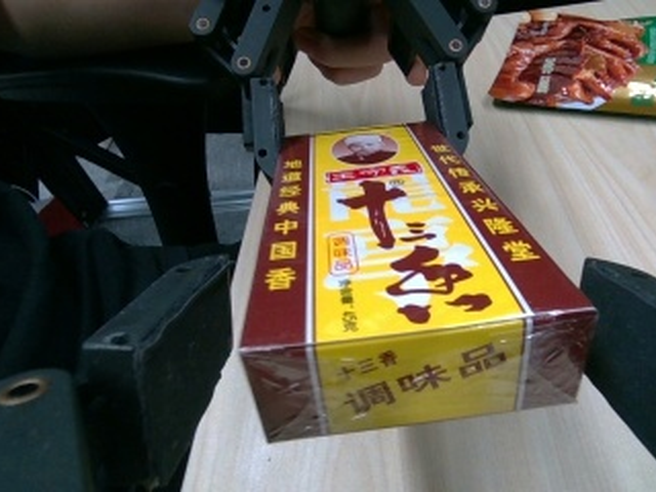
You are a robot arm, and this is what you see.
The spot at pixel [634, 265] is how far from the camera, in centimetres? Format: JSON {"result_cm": 20.8}
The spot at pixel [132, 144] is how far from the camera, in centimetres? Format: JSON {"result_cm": 40.4}
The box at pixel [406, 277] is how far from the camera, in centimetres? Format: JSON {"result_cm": 8.8}
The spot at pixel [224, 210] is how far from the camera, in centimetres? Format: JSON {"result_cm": 133.6}
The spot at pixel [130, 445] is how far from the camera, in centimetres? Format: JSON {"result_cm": 6.9}
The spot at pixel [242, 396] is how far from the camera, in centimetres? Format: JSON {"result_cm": 20.3}
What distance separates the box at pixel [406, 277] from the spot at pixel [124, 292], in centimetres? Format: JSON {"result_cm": 26.9}
